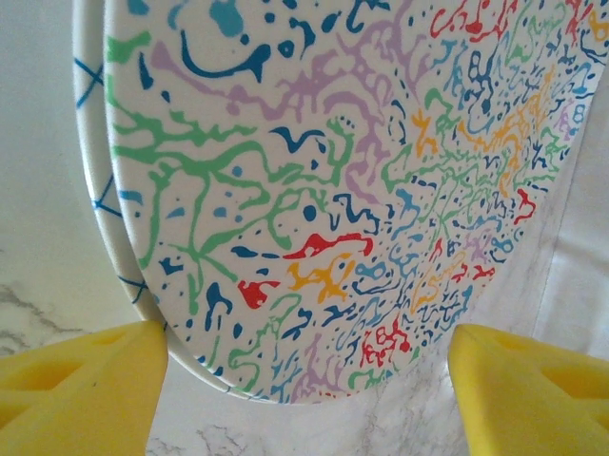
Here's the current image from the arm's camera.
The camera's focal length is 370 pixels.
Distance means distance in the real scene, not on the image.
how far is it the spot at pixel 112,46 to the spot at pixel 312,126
Measured point to point, the spot at pixel 112,46 and the spot at pixel 312,126 are 5.1 centimetres apart.

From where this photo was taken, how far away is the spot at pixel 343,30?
The spot at pixel 343,30 has a depth from the camera of 9.1 centimetres.

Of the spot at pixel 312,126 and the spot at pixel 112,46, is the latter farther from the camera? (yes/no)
No.

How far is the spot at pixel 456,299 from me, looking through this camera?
The spot at pixel 456,299 has a depth from the camera of 21.1 centimetres.

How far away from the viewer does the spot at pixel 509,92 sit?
The spot at pixel 509,92 is at a depth of 15.9 centimetres.

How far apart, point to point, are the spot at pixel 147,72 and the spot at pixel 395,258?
Taking depth into account, the spot at pixel 147,72 and the spot at pixel 395,258 are 12.0 centimetres apart.

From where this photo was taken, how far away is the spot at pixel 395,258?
The photo places the spot at pixel 395,258 at a depth of 15.6 centimetres.

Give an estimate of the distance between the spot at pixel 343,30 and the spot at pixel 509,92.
As the crow flies, the spot at pixel 343,30 to the spot at pixel 509,92 is 10.5 centimetres.

